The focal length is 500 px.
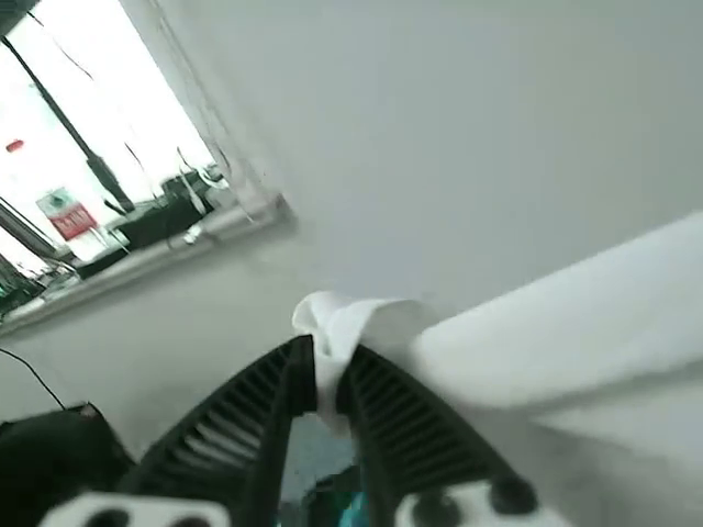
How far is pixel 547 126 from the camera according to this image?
1.541 ft

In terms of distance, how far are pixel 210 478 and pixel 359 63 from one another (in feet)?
1.550

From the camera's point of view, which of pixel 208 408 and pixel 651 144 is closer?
pixel 208 408

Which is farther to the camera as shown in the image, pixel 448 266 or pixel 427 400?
pixel 448 266

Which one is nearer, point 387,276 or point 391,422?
point 391,422

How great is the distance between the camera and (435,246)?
570mm

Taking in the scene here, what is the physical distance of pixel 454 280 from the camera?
23.13 inches

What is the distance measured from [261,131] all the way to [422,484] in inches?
20.57

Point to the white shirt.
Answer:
(571, 318)

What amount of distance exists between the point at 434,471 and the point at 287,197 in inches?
20.78

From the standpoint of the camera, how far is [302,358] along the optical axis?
4.76 inches

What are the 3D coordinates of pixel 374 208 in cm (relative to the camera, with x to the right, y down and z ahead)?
(3.8, -5.9, 56.8)

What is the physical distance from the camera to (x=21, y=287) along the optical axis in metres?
0.983

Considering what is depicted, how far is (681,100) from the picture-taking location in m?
0.428

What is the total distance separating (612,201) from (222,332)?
54.3 cm

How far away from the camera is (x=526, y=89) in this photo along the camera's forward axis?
0.461 metres

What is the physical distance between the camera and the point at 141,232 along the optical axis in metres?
0.791

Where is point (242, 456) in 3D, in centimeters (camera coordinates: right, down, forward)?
(-1.7, 3.5, 8.9)
